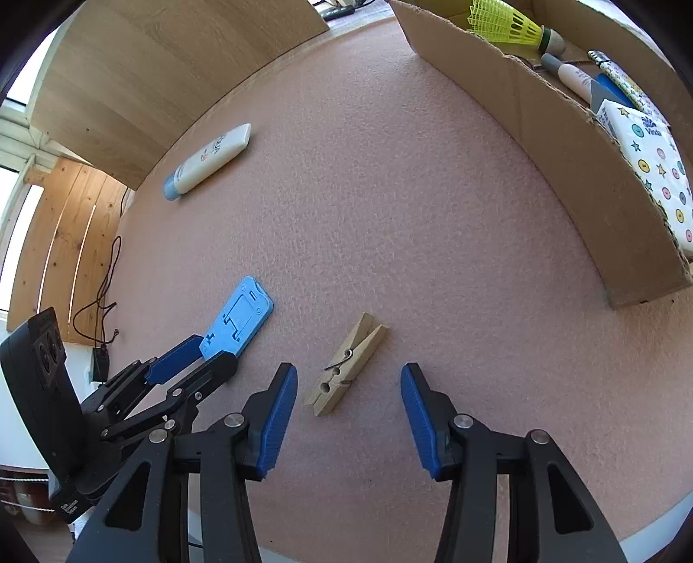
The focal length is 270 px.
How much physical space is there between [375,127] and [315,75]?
13.5 cm

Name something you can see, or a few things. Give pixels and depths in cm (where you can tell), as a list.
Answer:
- tissue pack (650, 160)
- cardboard box (558, 143)
- wooden clothespin (346, 364): 12.9 cm
- yellow shuttlecock (504, 24)

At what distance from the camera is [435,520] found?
0.325 feet

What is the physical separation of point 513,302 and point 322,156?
15.6cm

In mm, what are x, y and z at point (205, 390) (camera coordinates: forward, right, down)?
(140, -87, 55)

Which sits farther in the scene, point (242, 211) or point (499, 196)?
point (242, 211)

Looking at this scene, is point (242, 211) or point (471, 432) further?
point (242, 211)

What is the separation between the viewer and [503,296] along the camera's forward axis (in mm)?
109

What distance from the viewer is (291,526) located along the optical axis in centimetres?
13.5

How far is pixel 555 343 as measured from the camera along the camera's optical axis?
0.09m

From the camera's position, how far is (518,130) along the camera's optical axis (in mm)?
98

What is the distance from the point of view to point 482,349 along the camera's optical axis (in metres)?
0.11

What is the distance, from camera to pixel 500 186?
0.376ft

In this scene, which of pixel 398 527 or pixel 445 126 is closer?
pixel 398 527

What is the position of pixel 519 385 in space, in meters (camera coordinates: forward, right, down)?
(0.098, 0.077, 0.038)

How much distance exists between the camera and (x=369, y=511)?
4.56 inches

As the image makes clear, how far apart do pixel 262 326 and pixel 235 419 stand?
100 millimetres

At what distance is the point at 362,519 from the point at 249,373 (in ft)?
0.39
